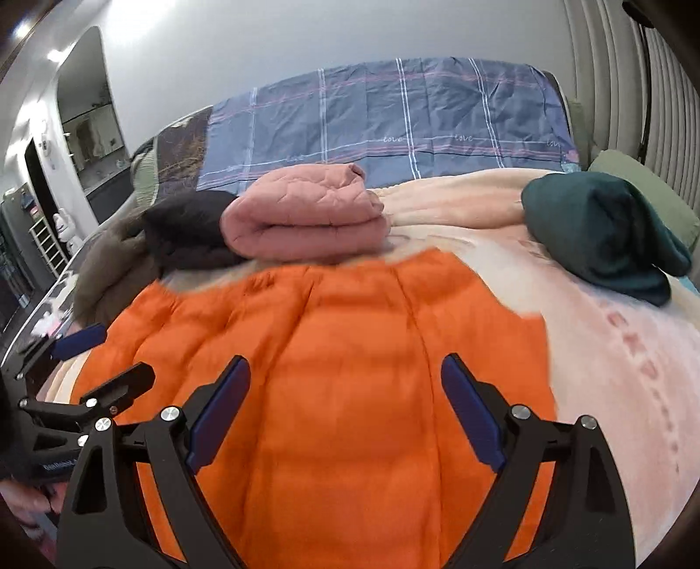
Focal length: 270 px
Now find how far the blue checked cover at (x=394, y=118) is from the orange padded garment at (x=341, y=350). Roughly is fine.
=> 92 centimeters
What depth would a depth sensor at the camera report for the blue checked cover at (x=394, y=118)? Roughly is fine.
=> 81 centimeters
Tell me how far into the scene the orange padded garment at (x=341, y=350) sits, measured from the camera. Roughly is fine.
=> 17 centimeters
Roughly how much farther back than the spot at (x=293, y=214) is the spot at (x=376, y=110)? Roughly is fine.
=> 50 centimeters
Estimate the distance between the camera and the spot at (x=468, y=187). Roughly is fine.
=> 53 centimeters
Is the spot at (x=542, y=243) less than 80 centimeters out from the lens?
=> yes
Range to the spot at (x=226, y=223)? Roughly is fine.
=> 32 centimeters
